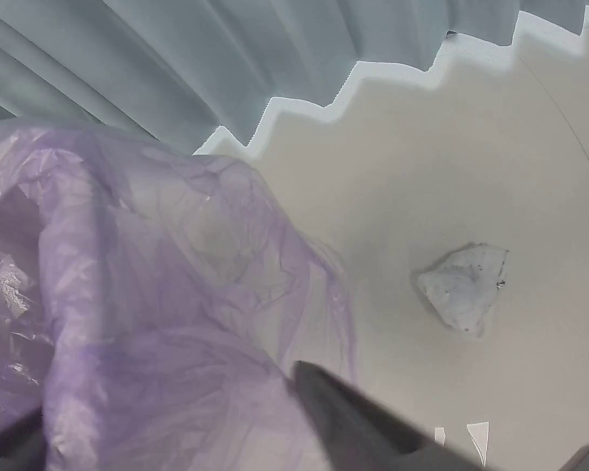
* **pixel [366, 325] range from camera:** 15.5 in.
* **front-most of pixel [389, 278], pixel [447, 345]:** Pixel [447, 345].
* **pixel [299, 220] depth value:** 19.7 in.
* **pixel [444, 159] distance to camera:** 16.9 in.
* **pixel [22, 34] depth from viewpoint:** 10.1 in.
* **pixel [46, 53] distance from lens:** 12.2 in.
* **distance from pixel [444, 159] to pixel [389, 278]:** 8.1 in.
* **pixel [46, 53] to pixel [22, 34] dist:** 2.3 in.
